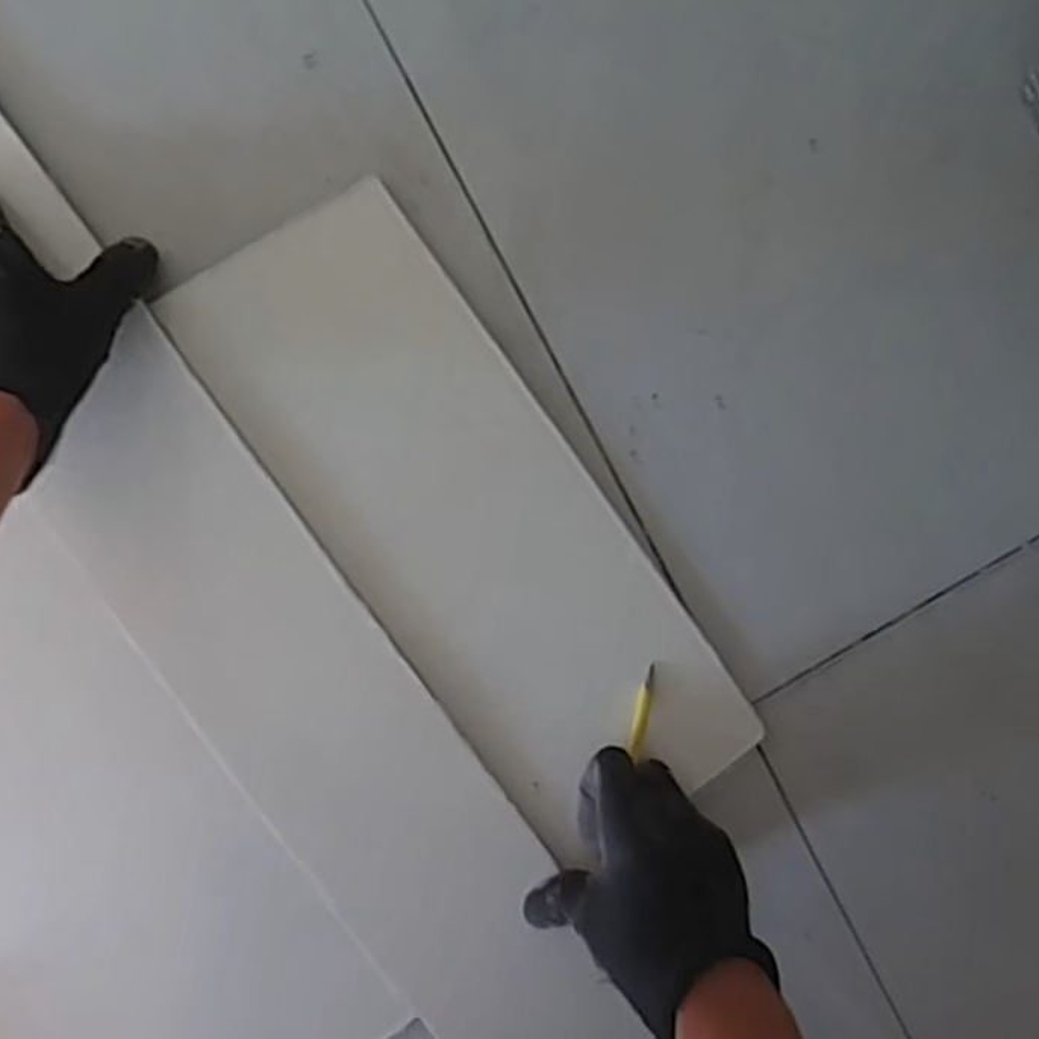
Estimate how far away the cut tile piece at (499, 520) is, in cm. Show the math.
Opposite edges: (285, 223), (692, 792)
Real size ≈ 37.1 cm
Size in the image = √((692 − 285)² + (792 − 223)²) = 700 px
Focal length ≈ 920 px
Depth = focal length × real size ÷ size in the image = 920 × 37.1 ÷ 700 = 48.8 cm
